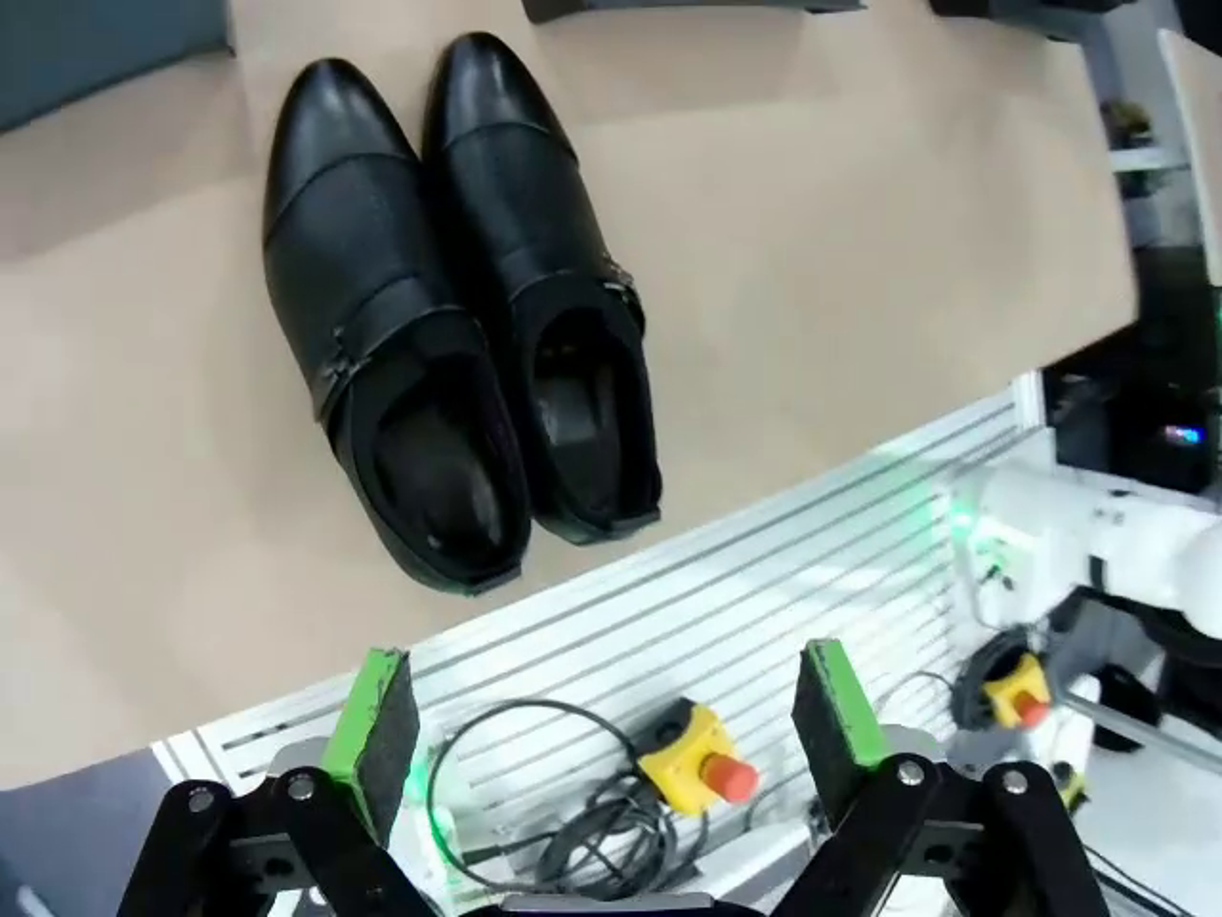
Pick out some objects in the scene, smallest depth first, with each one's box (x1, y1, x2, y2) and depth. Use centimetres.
1. black leather shoe: [263, 59, 531, 592]; 27.7 cm
2. black leather shoe: [424, 32, 661, 543]; 30.2 cm

